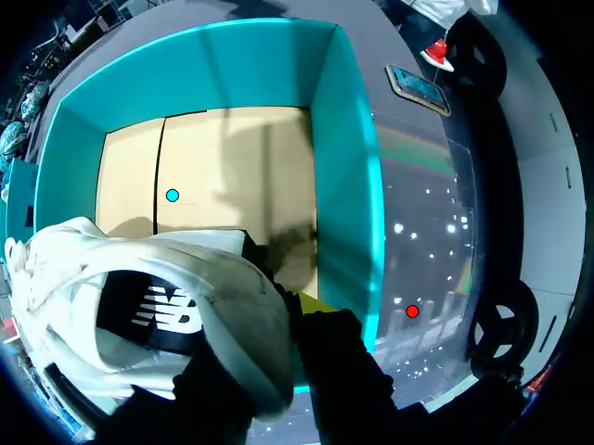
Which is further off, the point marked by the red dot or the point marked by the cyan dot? The point marked by the red dot, I'd say.
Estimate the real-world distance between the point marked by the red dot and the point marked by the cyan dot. 40.3 centimeters or so.
